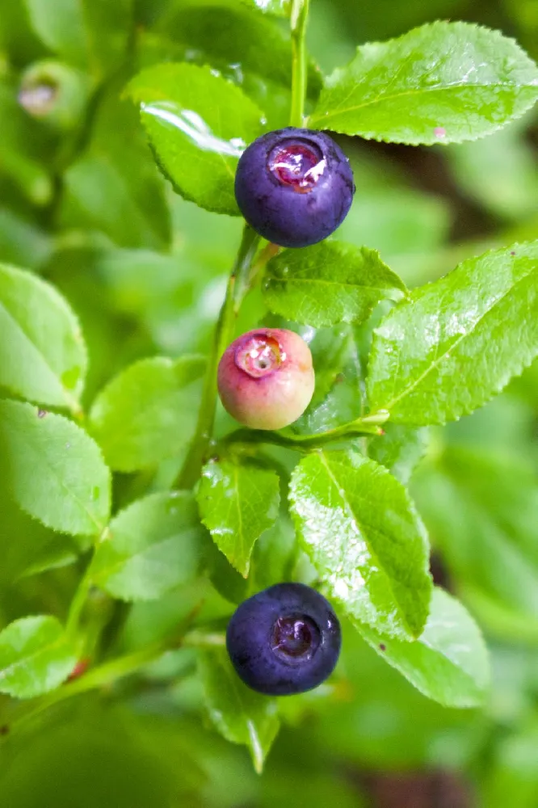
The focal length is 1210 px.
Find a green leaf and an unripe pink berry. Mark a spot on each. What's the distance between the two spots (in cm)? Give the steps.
Green leaf: pixel (363, 540), depth ~ 8.3 cm
Unripe pink berry: pixel (266, 378), depth ~ 8.1 cm
Offset across the image ~ 1.3 cm
Depth offset = 8.3 - 8.1 = 0.2 cm
Total distance = sqrt(offset across the image**2 + depth offset**2) = sqrt(1.3**2 + 0.2**2) = 1.3 cm
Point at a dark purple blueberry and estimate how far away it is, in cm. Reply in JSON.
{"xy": [294, 187], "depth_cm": 7.9}
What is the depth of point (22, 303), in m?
0.102
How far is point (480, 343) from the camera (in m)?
0.084
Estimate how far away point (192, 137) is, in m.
0.088
